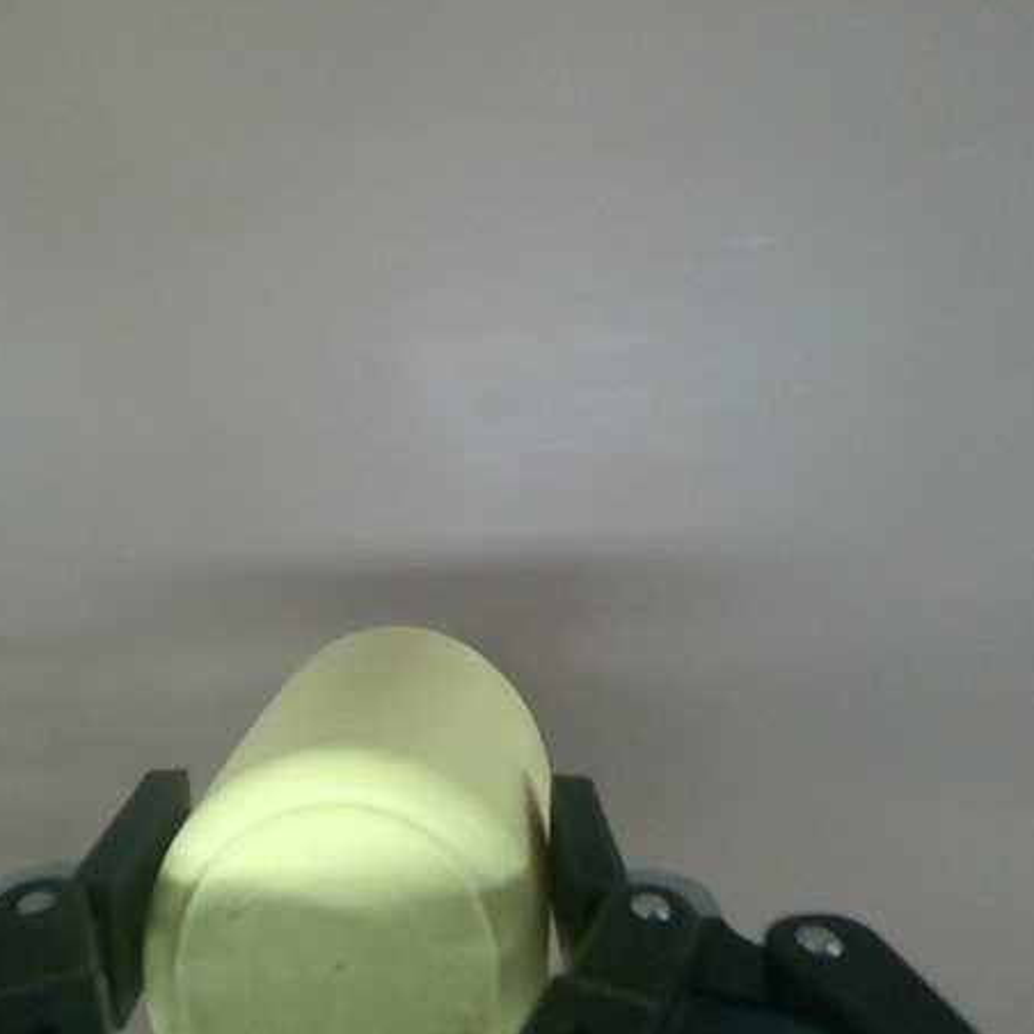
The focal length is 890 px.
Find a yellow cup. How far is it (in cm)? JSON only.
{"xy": [348, 891], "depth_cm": 12.1}
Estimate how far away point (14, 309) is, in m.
0.397
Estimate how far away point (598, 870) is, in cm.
12.3
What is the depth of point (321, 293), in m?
0.381
